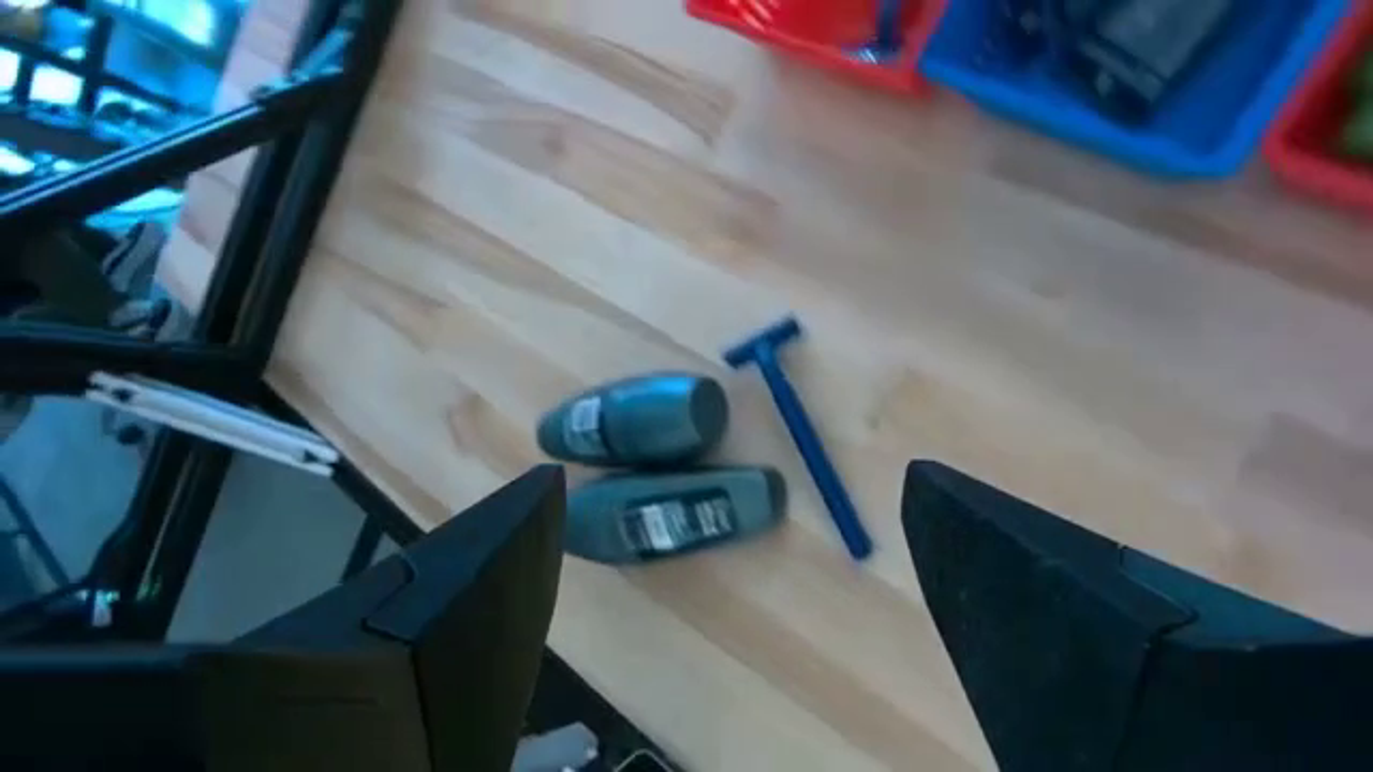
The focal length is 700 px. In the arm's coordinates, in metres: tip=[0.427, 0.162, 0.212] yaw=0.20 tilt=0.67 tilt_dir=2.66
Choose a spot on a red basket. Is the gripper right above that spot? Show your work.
Red basket: pixel (1314, 170)
Spot straight below the gripper: (977, 449)
Gap right in the picture ≈ 0.102 m
Gap up in the picture ≈ 0.086 m
Picture right, in the arm's axes = (cos(yaw), sin(yaw)) = (cos(0.20), sin(0.20)) = (0.980, 0.199)
Picture up, in the arm's axes = (-sin(yaw), cos(yaw)) = (-0.199, 0.980)
Move = gap right × picture right + gap up × picture up = 0.102 × (0.980, 0.199) + 0.086 × (-0.199, 0.980) = (0.083, 0.105) m
New position = tip + move = (0.427, 0.162) + (0.083, 0.105) = (0.510, 0.267) m
Distance to move = √(0.083² + 0.105²) = 0.134 m
Lined up (within 0.02 m)? 0.134 ≥ 0.02, so no
